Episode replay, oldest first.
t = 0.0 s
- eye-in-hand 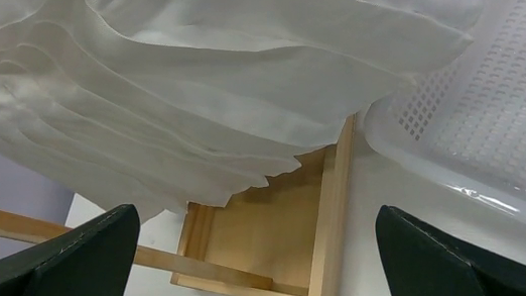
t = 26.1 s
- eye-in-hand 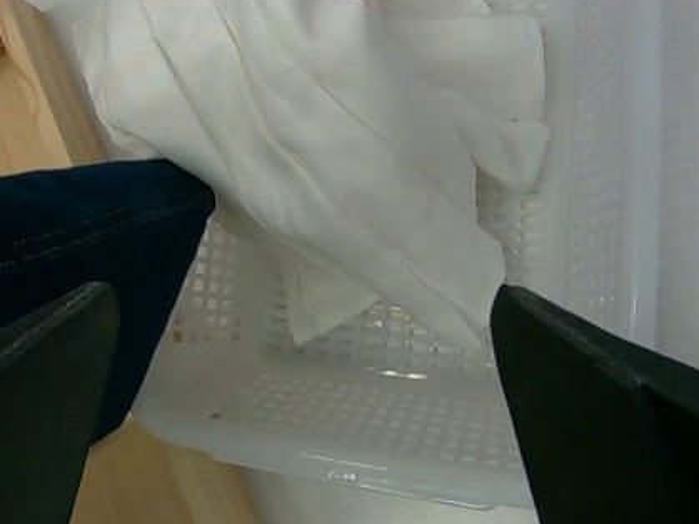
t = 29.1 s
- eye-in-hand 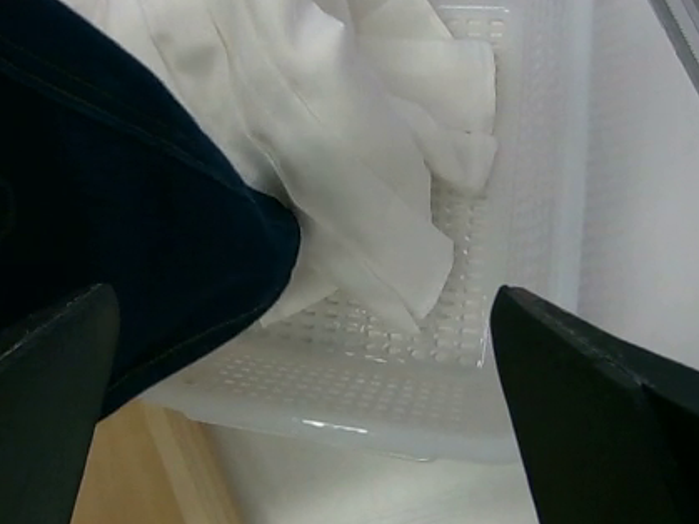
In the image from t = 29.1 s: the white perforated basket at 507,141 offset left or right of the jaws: 0.144 meters right
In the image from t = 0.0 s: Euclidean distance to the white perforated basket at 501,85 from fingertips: 0.440 meters
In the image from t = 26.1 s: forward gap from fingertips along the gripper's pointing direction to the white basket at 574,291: 0.115 meters
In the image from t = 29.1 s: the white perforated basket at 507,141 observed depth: 0.454 meters
